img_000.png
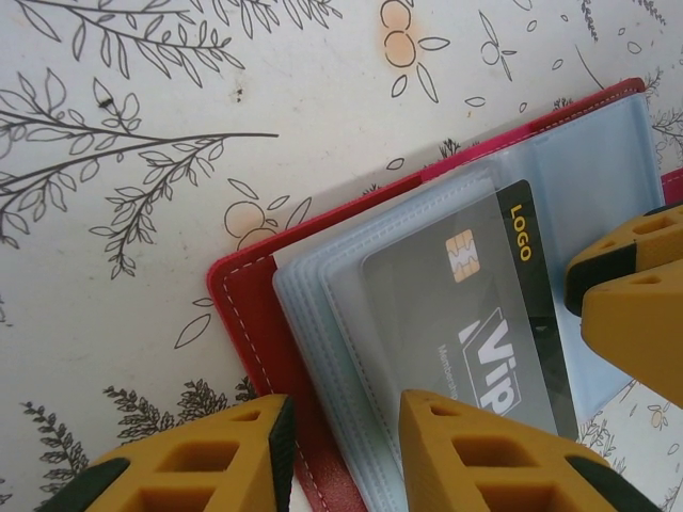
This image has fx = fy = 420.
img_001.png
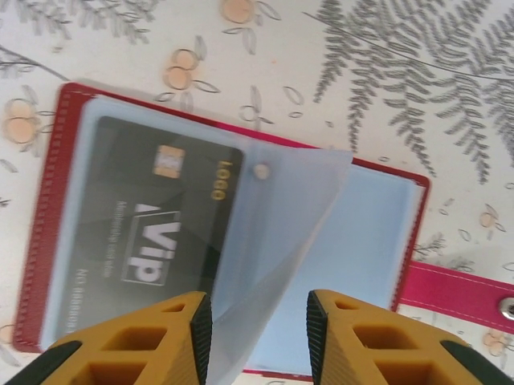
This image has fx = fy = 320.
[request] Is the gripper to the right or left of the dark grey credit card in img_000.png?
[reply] Left.
